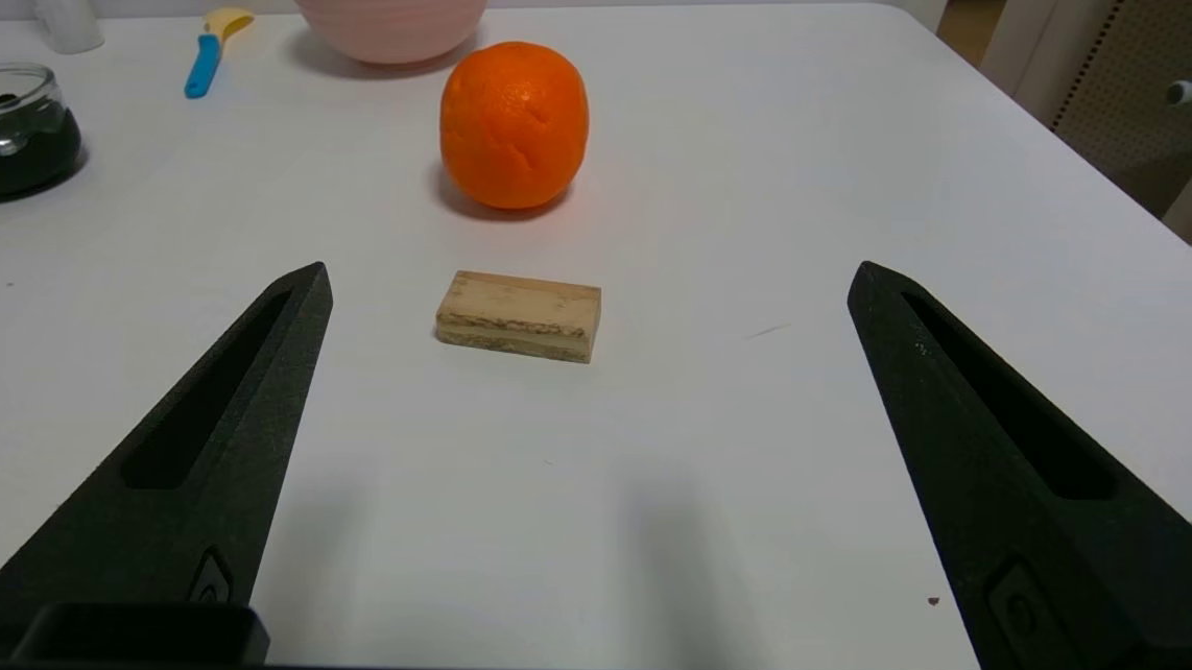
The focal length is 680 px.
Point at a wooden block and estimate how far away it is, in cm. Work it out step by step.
Pixel: (517, 315)
Edge pixels: (440, 306), (597, 326)
Size in pixels = sqrt((597 - 440)^2 + (326 - 306)^2) = 158 px
Actual size: about 6.3 cm
Depth = focal length * actual size / size in pixels = 680 * 6.3 / 158 = 27.1 cm
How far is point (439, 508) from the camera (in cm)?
22.1
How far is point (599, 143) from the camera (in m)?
0.404
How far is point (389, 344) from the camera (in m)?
0.278
